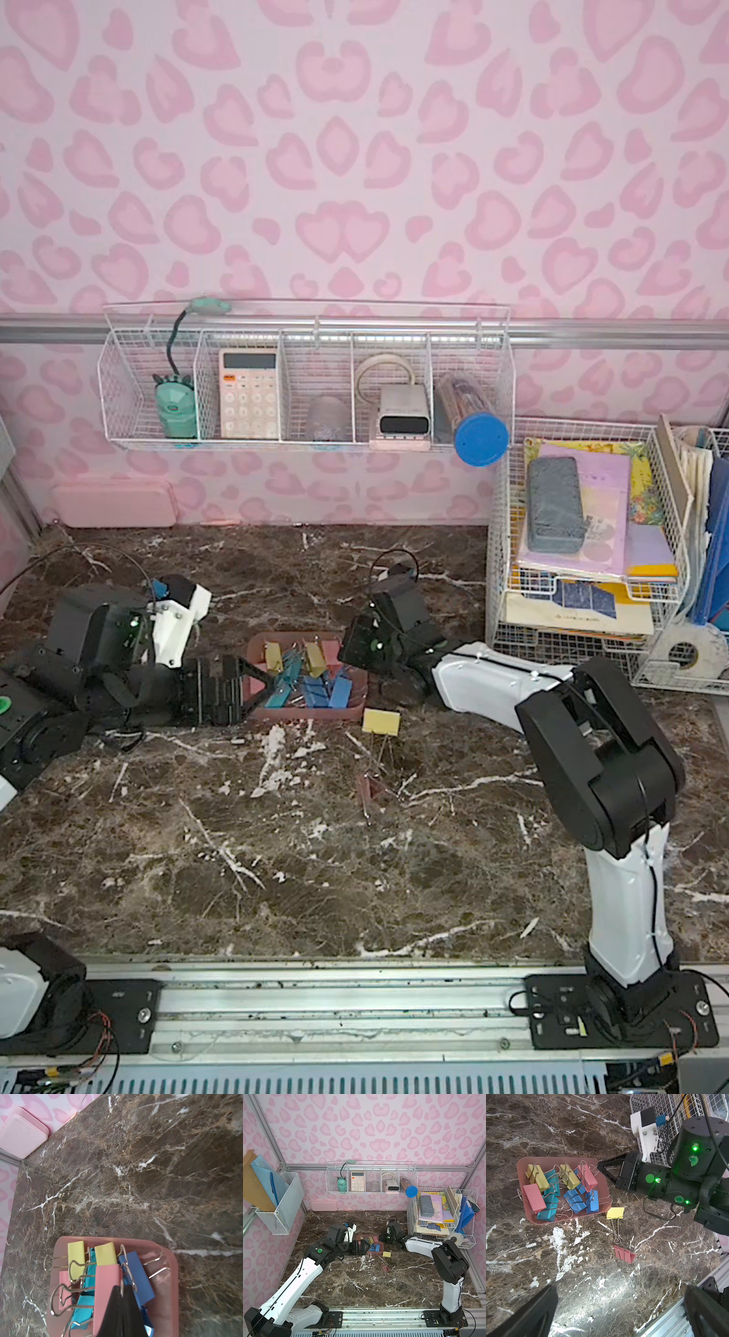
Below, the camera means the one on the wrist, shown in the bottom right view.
**Is the yellow clip at (615, 1213) still farther away than 6in along the line the tool tip is pointing?**
yes

**Distance from the jaw tips to the pink binder clip at (587, 1178) along the approach axis?**
10.2in

**How far away along the pointing direction is the storage box at (522, 1164) from the gripper fingertips?**
9.1in

**what in-plane offset gets the end effector aligned with the storage box at (522, 1164) in the wrist cam view**
left: 8.0in and up: 1.9in

**You're trying to reach the pink binder clip at (587, 1178). Move left or right?**
left

**Side offset from my fingertips to the yellow clip at (615, 1213)?**
left: 0.6in

